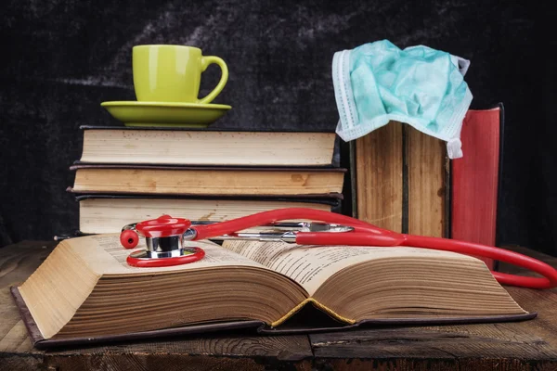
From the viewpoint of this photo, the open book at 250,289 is 79.1 centimetres away.
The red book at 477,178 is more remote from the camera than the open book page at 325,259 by 18.9 centimetres.
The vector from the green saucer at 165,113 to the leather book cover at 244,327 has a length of 31.3 centimetres.
